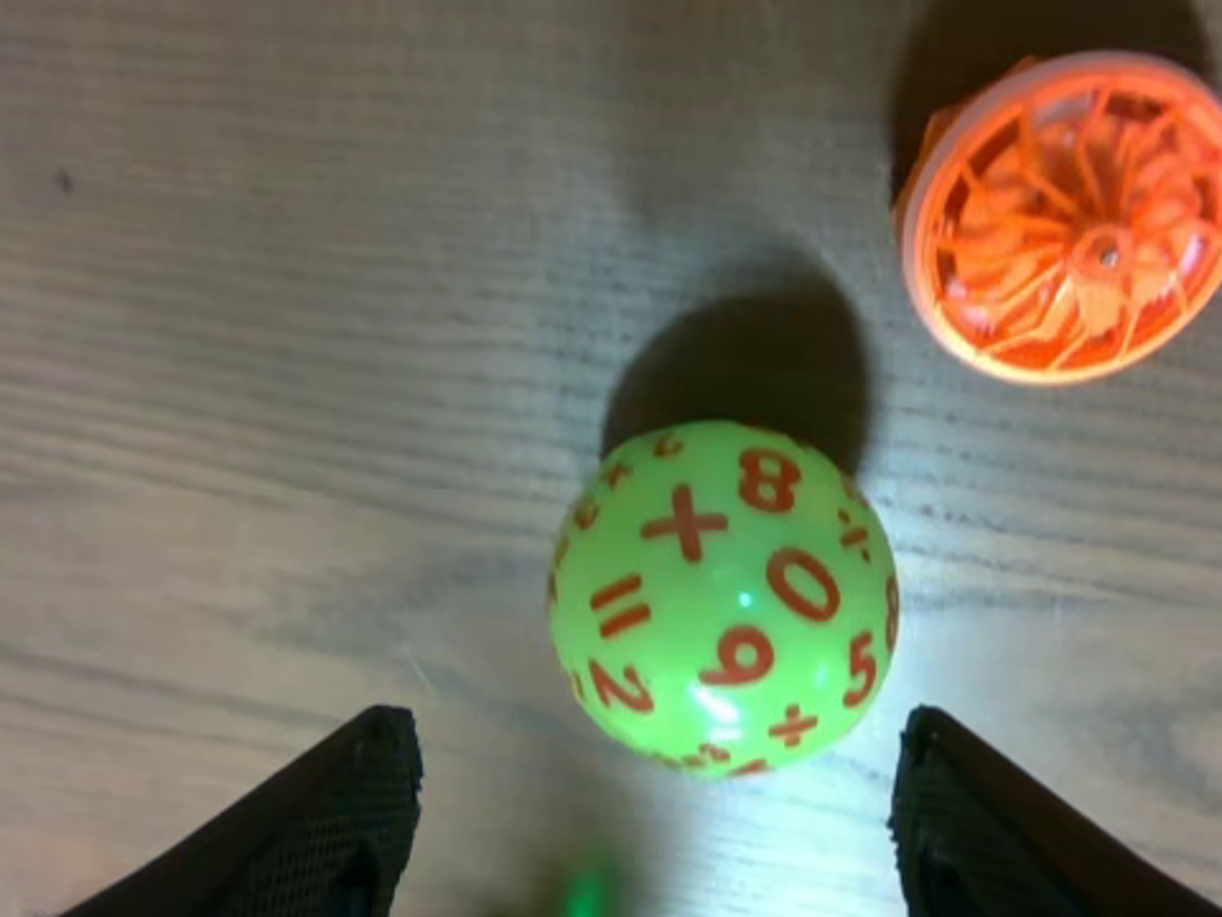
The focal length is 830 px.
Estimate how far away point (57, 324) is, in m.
0.190
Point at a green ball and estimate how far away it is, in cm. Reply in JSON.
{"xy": [726, 599], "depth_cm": 12.7}
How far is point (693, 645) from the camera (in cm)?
12.7
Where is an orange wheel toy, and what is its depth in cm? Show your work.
Pixel: (1073, 217)
Edge pixels: (985, 87), (1163, 342)
Size in the image = √((1163 − 985)² + (342 − 87)²) = 311 px
Actual size ≈ 5.1 cm
Depth = focal length × actual size / size in the image = 830 × 5.1 / 311 = 13.6 cm
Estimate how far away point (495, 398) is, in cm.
18.4
